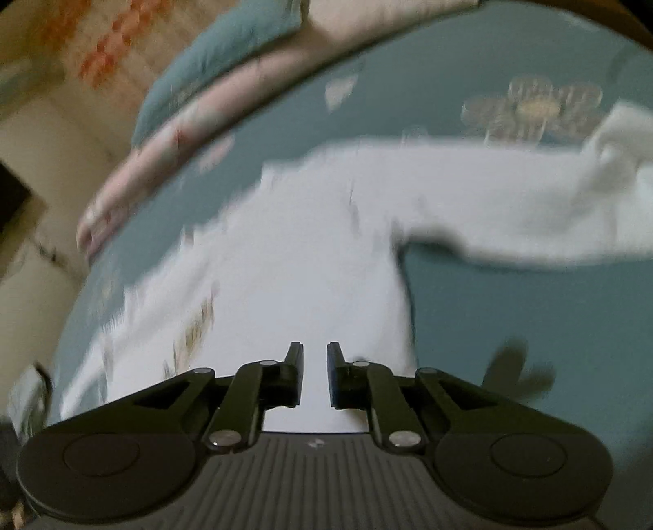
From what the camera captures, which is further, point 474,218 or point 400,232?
point 400,232

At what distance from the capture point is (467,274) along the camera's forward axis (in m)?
0.169

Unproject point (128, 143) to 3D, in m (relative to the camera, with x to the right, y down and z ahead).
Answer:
(-1.792, -1.311, 2.275)

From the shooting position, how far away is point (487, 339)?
142 millimetres

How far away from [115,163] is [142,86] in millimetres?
732

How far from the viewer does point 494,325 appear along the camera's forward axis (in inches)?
5.64

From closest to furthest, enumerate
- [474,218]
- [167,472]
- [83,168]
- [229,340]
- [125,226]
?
[167,472] < [474,218] < [229,340] < [125,226] < [83,168]

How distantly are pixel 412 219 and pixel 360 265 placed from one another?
0.050 metres

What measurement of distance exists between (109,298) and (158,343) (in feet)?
1.370

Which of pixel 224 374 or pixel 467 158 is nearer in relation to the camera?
pixel 467 158

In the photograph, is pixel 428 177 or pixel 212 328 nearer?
pixel 428 177

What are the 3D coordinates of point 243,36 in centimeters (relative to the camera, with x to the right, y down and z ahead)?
(-18.2, -61.1, 55.9)

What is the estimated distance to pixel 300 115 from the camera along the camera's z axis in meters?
0.498

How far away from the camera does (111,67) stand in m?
1.646

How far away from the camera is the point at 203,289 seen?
342mm

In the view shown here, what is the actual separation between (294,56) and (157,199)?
23.23 inches

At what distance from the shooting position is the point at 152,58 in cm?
167.4

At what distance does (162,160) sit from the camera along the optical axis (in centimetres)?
85.2

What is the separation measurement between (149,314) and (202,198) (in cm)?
25.6

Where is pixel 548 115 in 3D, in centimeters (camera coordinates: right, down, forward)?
(21.3, -15.1, 18.6)

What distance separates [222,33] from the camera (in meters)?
0.574

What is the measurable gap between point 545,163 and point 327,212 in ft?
0.626

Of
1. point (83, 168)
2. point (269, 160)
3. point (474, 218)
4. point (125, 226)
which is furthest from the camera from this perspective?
point (83, 168)
